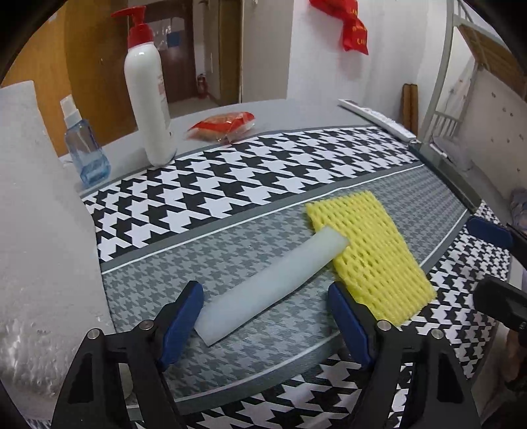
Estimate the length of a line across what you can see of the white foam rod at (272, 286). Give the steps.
Physical span: about 2.0 cm
Edges: (262, 270), (280, 298)
Apparent span = sqrt((280 - 262)^2 + (298 - 270)^2) = 33 px
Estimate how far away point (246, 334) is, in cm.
10.7
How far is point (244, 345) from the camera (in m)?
0.103
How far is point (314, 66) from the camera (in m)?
0.952
